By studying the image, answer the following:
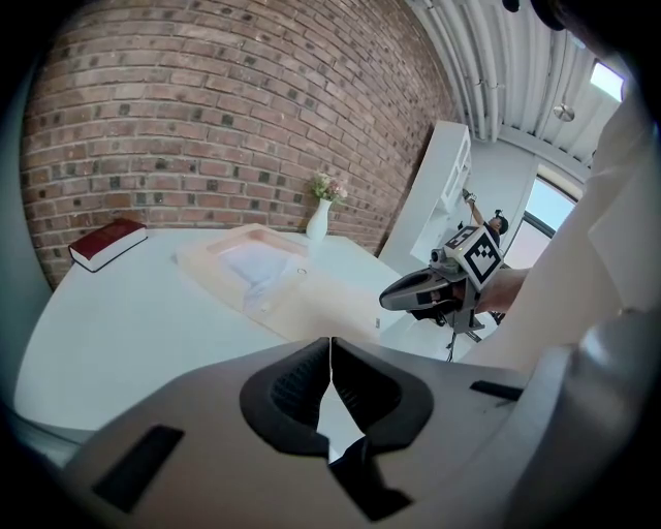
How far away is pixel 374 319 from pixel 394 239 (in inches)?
44.54

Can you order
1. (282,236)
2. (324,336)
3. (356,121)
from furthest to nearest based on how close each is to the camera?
(356,121) → (282,236) → (324,336)

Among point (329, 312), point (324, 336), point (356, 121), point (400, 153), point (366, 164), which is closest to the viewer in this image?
point (324, 336)

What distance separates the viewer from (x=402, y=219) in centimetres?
129.5

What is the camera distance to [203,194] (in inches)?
17.97

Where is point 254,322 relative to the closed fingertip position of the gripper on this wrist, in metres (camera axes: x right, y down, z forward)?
(-0.161, 0.064, 0.171)

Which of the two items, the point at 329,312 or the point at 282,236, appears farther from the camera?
the point at 282,236

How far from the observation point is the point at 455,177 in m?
1.061

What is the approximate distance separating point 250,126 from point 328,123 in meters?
0.359

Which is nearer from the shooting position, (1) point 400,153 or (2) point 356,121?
(2) point 356,121

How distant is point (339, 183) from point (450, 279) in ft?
2.077

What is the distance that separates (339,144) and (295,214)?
0.426 m

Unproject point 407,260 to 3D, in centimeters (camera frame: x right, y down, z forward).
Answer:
(67.0, -2.6, 129.3)

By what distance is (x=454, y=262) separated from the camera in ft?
0.645

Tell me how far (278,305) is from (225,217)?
476mm

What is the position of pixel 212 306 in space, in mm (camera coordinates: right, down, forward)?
(-247, 88, 272)

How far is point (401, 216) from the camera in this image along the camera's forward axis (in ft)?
4.249

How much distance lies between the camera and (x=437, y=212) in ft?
5.248

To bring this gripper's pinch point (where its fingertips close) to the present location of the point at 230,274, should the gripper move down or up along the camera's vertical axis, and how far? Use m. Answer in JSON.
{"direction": "up", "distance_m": 0.032}

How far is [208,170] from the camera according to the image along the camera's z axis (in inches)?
16.65

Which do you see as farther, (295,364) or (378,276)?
(378,276)

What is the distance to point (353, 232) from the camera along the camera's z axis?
1152 millimetres

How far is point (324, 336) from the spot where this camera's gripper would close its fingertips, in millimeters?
227

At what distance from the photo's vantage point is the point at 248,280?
371mm

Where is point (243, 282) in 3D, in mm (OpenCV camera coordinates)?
(-175, 37, 284)

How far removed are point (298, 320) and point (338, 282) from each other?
224 mm

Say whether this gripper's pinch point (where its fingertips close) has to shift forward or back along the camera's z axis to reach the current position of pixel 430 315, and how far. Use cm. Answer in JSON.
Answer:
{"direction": "forward", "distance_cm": 13.5}
